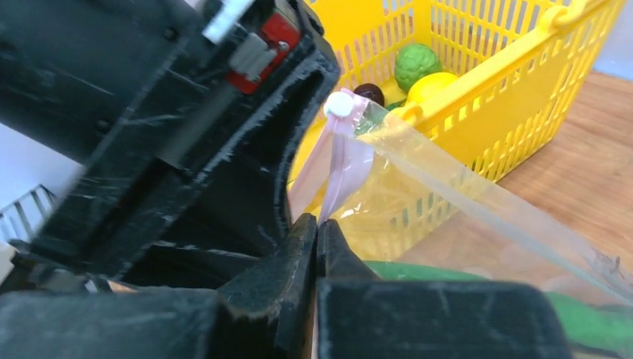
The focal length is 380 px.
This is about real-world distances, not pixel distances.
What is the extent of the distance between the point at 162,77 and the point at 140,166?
25mm

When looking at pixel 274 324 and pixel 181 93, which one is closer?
pixel 274 324

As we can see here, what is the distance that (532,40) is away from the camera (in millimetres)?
275

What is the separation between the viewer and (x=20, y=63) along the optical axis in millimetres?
85

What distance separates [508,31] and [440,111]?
30.3 cm

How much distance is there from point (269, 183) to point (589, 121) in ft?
1.80

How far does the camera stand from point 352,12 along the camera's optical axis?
0.53m

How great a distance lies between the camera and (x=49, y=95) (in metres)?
0.09

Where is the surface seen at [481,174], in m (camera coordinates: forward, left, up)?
(0.414, -0.182, 0.006)

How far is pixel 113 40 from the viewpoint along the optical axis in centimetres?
8.7

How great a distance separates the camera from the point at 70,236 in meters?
0.10

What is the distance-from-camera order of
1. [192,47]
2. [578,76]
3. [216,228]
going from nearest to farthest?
1. [192,47]
2. [216,228]
3. [578,76]

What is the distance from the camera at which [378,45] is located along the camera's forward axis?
0.58 metres

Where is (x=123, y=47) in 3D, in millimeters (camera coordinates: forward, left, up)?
(88, 43, 30)

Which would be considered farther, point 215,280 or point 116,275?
point 215,280

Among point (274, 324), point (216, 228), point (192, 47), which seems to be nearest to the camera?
point (274, 324)

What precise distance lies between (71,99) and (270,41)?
1.90 inches

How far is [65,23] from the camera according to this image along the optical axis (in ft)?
0.27

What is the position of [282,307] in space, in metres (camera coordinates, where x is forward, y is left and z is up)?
(0.066, 0.006, -0.022)

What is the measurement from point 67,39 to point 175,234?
6.0 cm

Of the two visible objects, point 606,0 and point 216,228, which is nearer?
point 216,228

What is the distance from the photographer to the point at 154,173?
0.323 ft

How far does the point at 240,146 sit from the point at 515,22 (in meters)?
0.48
